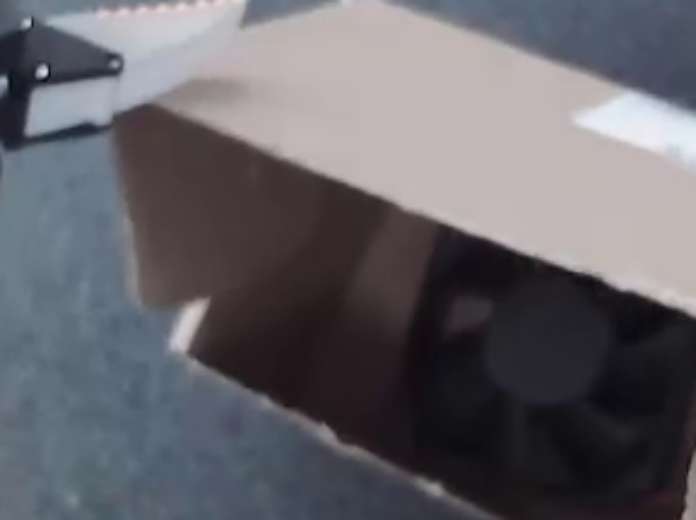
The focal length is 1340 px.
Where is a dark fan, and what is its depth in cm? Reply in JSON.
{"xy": [552, 376], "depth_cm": 42.4}
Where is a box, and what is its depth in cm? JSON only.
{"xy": [367, 136], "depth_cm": 31.4}
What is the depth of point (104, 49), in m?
0.297
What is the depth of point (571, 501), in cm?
42.9
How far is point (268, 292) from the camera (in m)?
0.430
